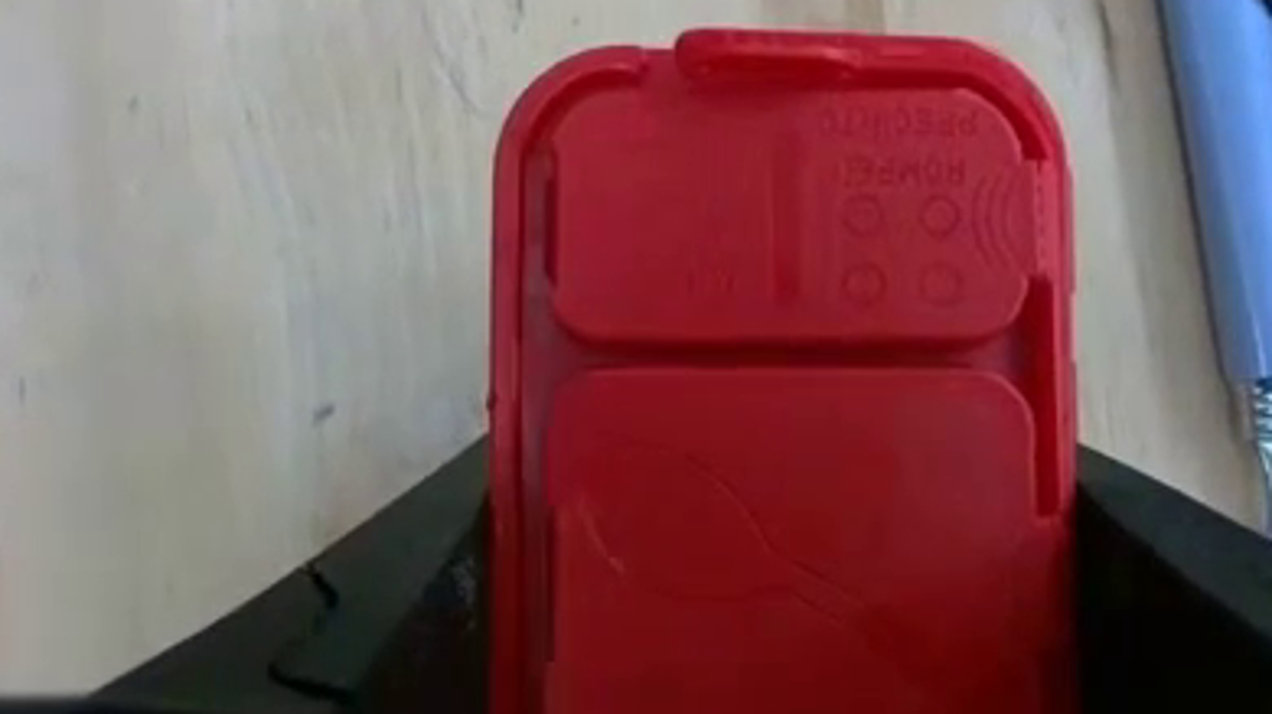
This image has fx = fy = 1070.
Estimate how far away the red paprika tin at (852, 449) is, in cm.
8.4
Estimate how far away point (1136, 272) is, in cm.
16.7
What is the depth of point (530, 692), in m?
0.082
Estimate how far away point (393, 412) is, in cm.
16.5
